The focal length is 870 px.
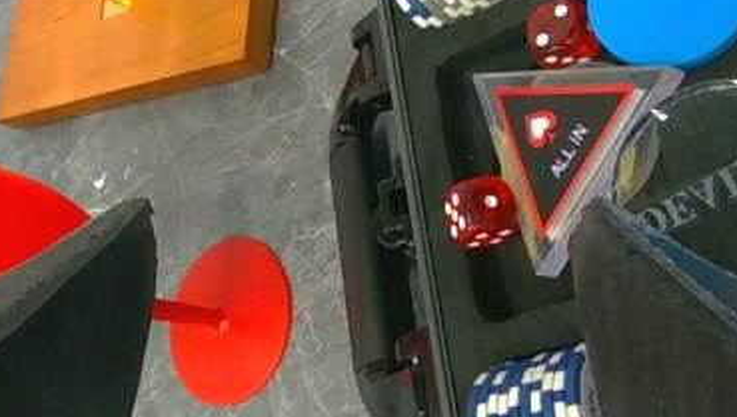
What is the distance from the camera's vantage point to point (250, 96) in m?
0.42

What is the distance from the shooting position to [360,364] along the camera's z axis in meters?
0.33

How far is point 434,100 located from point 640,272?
185 millimetres

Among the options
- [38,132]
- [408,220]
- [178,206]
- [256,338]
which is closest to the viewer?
[408,220]

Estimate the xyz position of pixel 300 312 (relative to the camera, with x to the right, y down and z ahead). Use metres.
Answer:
(-0.029, 0.044, 0.376)

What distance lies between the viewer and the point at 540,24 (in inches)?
10.64

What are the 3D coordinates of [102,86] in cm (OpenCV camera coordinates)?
(-14.4, -6.7, 46.6)

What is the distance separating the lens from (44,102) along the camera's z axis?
0.50 metres

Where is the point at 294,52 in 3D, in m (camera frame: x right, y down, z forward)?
(-0.036, -0.076, 0.412)

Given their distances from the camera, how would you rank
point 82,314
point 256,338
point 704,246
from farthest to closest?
point 256,338 → point 704,246 → point 82,314

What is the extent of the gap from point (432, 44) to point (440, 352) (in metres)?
0.10

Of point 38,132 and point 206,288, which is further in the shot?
point 38,132

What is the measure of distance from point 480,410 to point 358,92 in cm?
14.0

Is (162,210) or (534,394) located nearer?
(534,394)

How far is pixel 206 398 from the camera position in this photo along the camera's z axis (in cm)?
39.7

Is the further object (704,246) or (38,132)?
(38,132)

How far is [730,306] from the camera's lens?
0.10 meters

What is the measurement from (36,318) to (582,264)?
0.284 feet

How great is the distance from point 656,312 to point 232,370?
11.95 inches

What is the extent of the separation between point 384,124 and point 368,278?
65mm

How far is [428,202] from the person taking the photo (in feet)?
0.94

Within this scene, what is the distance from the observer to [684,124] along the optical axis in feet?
0.77

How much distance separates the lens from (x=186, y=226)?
43.1 centimetres
